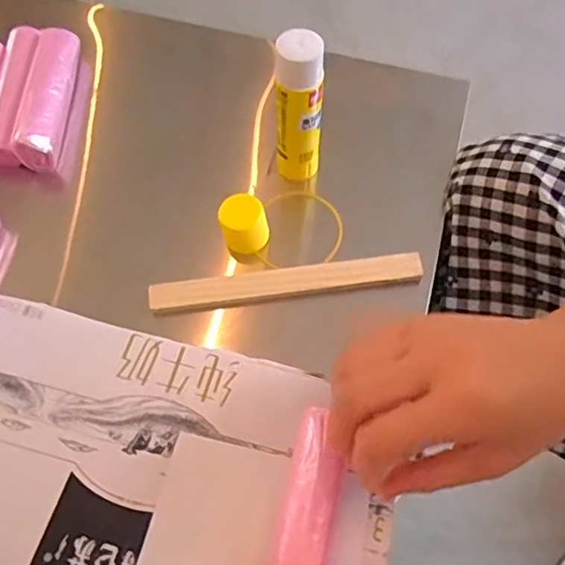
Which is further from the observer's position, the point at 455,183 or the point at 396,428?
the point at 455,183

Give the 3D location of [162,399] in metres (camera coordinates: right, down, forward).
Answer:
(-0.070, 0.068, 0.335)

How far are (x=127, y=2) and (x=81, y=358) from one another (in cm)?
164.3

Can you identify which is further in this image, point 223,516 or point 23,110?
point 23,110

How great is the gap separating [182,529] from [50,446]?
8.9 centimetres

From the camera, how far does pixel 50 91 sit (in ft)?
1.388

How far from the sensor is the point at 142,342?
13.85 inches

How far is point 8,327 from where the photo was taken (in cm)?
35.7

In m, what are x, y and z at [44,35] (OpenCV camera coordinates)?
(-0.187, -0.194, 0.450)

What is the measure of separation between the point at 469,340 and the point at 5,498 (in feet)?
0.842

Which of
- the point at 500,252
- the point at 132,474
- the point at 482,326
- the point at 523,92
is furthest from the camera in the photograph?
the point at 523,92

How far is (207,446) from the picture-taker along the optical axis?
322mm

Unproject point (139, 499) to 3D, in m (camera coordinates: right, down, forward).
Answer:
(-0.077, 0.117, 0.310)

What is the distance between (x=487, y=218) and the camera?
1.250ft

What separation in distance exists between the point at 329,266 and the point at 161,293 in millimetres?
108

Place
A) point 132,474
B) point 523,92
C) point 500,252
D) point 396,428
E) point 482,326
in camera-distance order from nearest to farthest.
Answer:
point 396,428, point 482,326, point 132,474, point 500,252, point 523,92

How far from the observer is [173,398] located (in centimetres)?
33.6

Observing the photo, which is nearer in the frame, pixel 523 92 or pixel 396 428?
pixel 396 428

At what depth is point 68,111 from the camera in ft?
1.426

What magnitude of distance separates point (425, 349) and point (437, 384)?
0.070ft

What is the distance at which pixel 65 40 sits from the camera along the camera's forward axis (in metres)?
0.455

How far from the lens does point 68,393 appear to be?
13.33 inches

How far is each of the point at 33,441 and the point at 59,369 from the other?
0.142 ft
